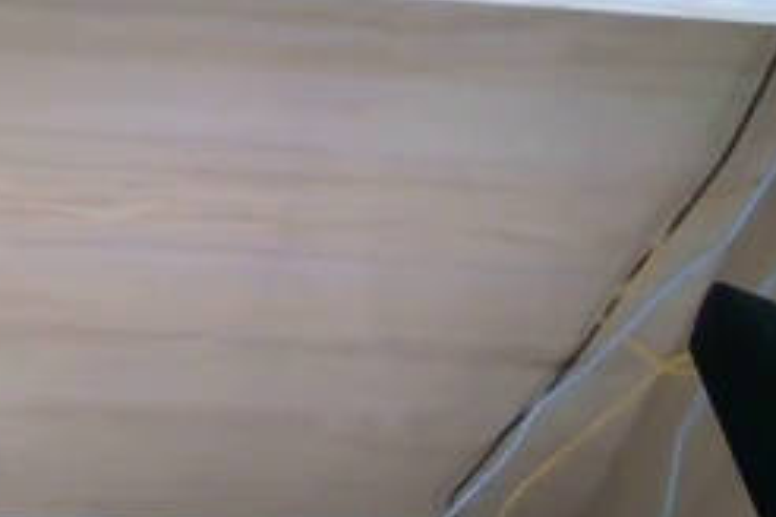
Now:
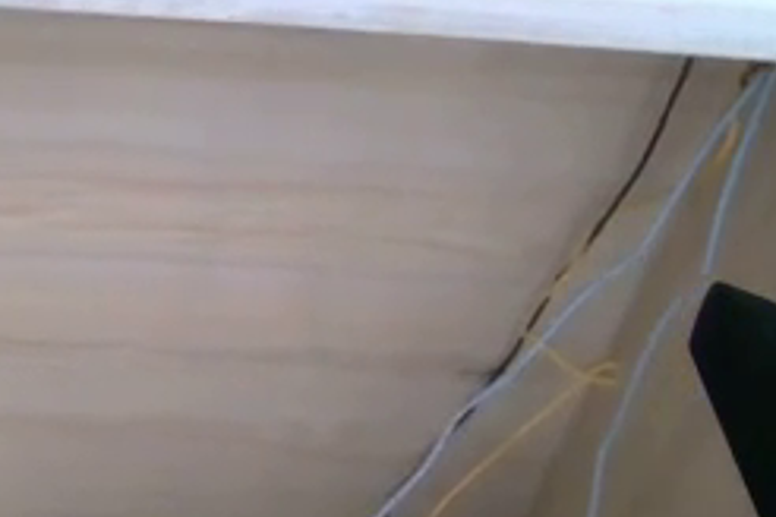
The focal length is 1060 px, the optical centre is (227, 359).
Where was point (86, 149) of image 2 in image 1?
[179, 141]
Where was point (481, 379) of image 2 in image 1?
[552, 370]
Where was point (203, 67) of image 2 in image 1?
[299, 60]
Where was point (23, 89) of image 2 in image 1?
[121, 81]
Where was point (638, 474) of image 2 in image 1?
[714, 462]
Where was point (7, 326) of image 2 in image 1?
[89, 316]
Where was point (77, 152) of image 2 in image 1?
[169, 144]
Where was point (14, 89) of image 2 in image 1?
[111, 81]
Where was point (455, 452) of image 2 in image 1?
[522, 442]
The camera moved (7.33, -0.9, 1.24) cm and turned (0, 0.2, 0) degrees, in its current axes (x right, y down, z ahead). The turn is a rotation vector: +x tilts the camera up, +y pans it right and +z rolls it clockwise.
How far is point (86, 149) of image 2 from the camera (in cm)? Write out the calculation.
Same point in image 1: (179, 141)
Lens distortion: small
With the camera's turn undone = (179, 141) rotated by (0, -0.2, 0) degrees = (175, 141)
Parallax in x = 175 - 86 = 89 px
Pixels from centre = 175 - 227 = -52 px
Depth = (focal length * move right - pixels from centre * move ahead) / parallax = (1060 * 7.33 - (-52) * 1.24) / 89 = (7769.8 - (-64.48)) / 89 = 7834.28 / 89 = 88.0 cm
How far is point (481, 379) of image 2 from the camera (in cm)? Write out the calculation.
Same point in image 1: (552, 370)
Lens distortion: small
With the camera's turn undone = (552, 370) rotated by (0, -0.2, 0) degrees = (548, 370)
Parallax in x = 548 - 481 = 67 px
Pixels from centre = 548 - 227 = 321 px
Depth = (focal length * move right - pixels from centre * move ahead) / parallax = (1060 * 7.33 - 321 * 1.24) / 67 = (7769.8 - 398.04) / 67 = 7371.76 / 67 = 110.0 cm
